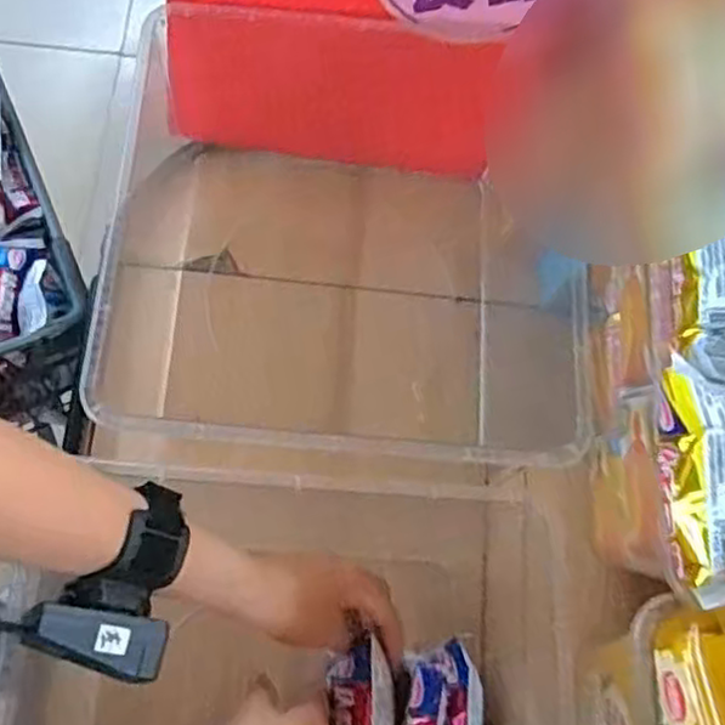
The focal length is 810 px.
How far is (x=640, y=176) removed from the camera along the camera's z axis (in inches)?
26.84

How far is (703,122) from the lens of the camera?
2.106ft

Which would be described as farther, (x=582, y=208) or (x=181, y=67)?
(x=582, y=208)

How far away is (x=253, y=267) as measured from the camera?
66.0cm

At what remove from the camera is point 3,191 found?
69.5 centimetres

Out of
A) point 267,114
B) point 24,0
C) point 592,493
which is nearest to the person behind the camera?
point 592,493

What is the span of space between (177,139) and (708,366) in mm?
456

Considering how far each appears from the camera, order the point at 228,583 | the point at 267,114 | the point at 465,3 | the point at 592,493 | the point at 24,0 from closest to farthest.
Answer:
the point at 228,583 → the point at 592,493 → the point at 465,3 → the point at 267,114 → the point at 24,0

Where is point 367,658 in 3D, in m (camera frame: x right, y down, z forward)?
(0.002, 0.183, 0.503)

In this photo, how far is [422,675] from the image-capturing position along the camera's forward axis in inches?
20.09

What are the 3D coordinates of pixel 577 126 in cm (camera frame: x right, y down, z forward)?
(17.0, -18.9, 67.6)

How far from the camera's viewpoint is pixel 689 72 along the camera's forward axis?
2.057ft

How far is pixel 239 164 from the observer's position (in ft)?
2.246

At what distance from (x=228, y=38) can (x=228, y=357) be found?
0.845ft

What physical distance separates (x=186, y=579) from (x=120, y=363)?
9.64 inches

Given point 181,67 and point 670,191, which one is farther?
point 670,191

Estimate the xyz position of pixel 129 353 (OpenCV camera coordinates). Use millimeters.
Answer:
(-184, -7, 625)

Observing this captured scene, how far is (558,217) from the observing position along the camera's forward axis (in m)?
0.715

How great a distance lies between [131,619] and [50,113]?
4.465ft

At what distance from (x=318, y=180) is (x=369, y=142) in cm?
5.3

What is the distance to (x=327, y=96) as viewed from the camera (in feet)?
2.132

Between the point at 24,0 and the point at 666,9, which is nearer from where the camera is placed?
the point at 666,9

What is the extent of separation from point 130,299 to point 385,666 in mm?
335
